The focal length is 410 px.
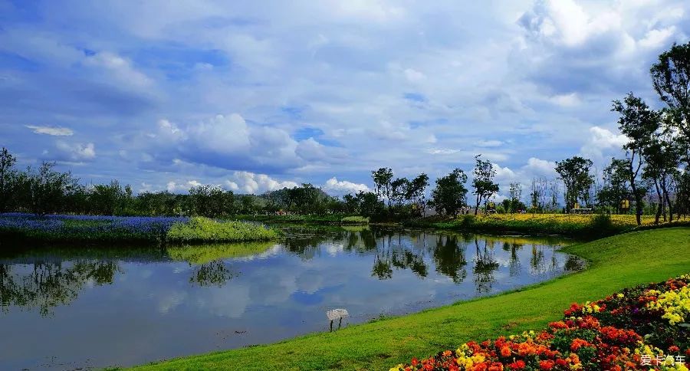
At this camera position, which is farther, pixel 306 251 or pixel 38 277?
pixel 306 251

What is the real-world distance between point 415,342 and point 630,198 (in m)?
75.9

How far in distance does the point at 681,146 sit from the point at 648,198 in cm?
4508

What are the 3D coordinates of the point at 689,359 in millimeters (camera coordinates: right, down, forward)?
(4220, 2136, 4973)

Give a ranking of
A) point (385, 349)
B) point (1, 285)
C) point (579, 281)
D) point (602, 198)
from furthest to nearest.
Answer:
1. point (602, 198)
2. point (1, 285)
3. point (579, 281)
4. point (385, 349)

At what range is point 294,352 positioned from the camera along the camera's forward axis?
30.5ft

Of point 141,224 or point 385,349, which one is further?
point 141,224

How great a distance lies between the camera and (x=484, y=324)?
10141 mm

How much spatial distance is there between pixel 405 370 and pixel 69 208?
7157cm

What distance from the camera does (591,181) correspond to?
7319 cm

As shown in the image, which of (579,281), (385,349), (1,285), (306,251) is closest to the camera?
(385,349)

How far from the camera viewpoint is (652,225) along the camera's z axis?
3647cm

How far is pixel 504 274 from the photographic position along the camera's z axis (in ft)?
80.2

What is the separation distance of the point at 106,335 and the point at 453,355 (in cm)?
1135

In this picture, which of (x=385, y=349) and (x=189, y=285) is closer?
(x=385, y=349)

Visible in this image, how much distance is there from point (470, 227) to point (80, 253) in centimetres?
5481

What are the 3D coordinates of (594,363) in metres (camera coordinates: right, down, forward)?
(3.22, 2.30, 5.24)

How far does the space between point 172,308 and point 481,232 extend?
5250 cm

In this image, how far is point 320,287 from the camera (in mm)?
20594

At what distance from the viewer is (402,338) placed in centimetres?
964

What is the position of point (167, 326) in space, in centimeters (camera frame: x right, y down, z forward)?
(-607, 481, 1390)

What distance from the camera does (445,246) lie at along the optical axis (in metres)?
40.8

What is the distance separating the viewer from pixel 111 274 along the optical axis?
74.7ft
